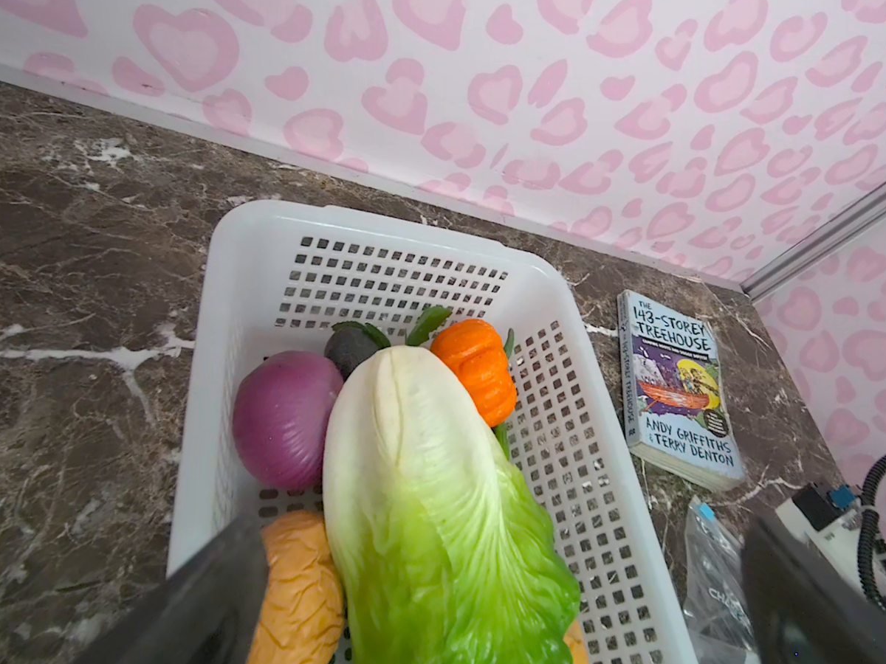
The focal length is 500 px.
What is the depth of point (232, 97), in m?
0.449
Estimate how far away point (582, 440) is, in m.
0.354
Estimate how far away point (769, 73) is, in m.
0.555
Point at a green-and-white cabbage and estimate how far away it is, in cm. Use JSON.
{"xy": [437, 524], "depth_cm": 24.3}
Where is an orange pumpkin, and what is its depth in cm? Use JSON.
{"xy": [475, 367], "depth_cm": 35.2}
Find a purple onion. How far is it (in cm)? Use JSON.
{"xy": [283, 417], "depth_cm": 27.5}
